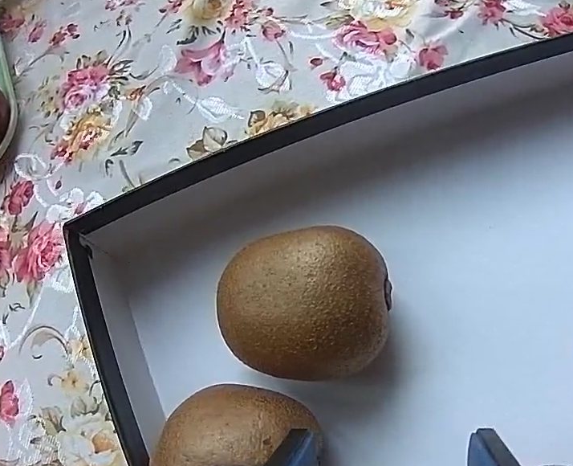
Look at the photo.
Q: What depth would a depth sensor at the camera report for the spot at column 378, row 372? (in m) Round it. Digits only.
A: 0.21
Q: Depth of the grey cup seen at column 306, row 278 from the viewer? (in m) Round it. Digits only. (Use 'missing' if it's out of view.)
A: missing
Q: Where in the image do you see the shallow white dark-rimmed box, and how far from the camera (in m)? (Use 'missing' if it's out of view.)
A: column 549, row 46, 0.20 m
